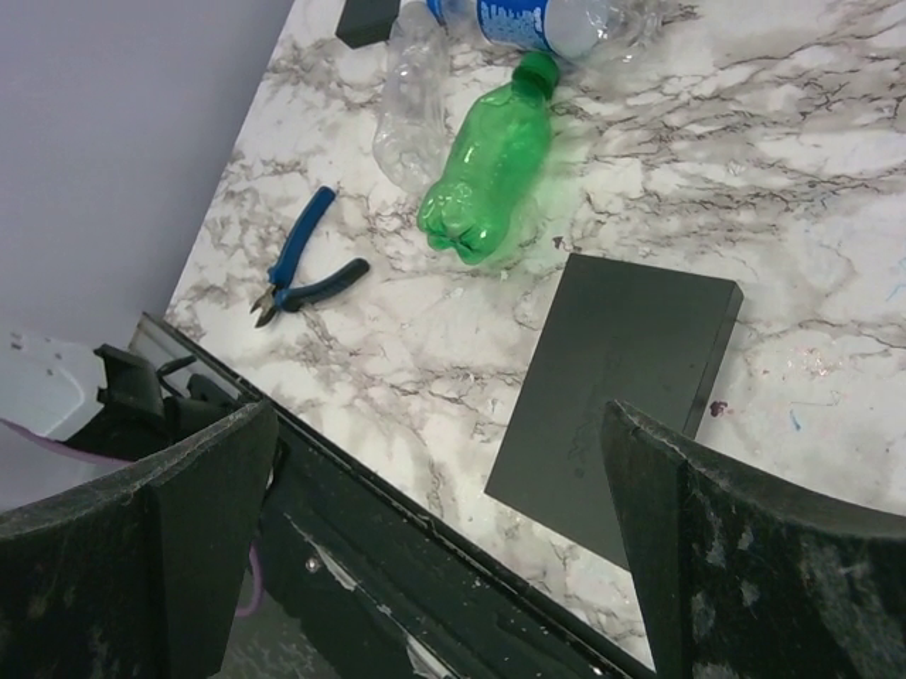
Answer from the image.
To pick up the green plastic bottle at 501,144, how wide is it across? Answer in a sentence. I'd put it at 0.061 meters.
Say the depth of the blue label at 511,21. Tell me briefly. Looks like 0.390 meters.
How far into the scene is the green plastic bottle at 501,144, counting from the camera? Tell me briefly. 0.364 meters or so.
